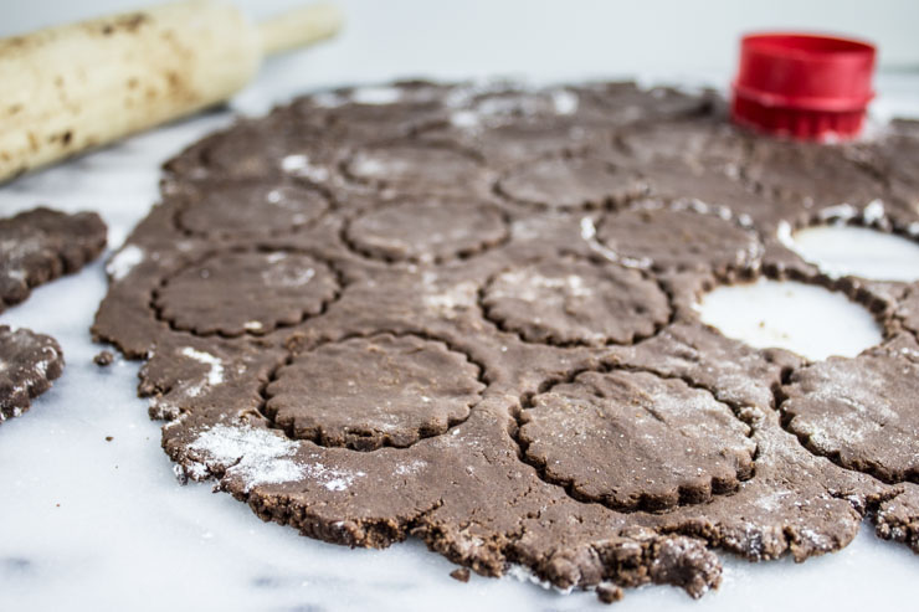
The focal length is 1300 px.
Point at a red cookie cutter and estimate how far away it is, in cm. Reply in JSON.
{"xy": [802, 85], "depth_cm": 57.5}
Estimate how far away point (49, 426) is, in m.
0.368
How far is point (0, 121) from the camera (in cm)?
49.4
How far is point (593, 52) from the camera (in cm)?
80.4
